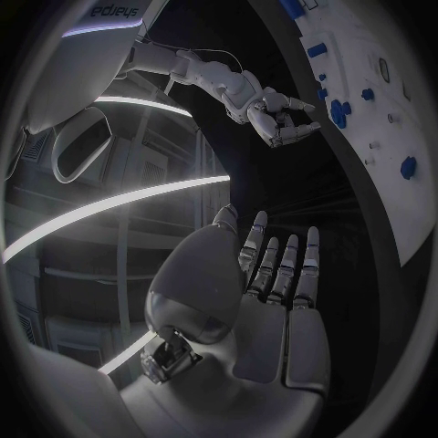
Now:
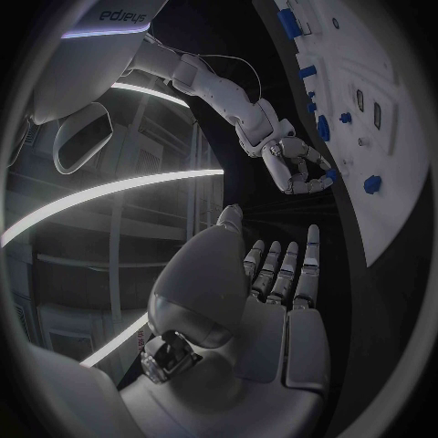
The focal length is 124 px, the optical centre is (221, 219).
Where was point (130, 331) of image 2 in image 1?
[139, 344]
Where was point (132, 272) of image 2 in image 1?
[141, 284]
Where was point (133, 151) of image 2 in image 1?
[138, 164]
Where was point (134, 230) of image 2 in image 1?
[141, 242]
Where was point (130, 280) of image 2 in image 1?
[138, 292]
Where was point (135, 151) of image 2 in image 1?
[140, 164]
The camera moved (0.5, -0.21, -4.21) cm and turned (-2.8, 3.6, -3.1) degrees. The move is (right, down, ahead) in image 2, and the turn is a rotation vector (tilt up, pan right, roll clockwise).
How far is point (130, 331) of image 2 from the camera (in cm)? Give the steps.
Same point in image 1: (139, 344)
Lens distortion: too large to triangulate
Depth ~ 101.6 cm
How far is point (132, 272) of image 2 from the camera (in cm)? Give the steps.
Same point in image 1: (141, 284)
Lens distortion: too large to triangulate
Depth ~ 205.2 cm
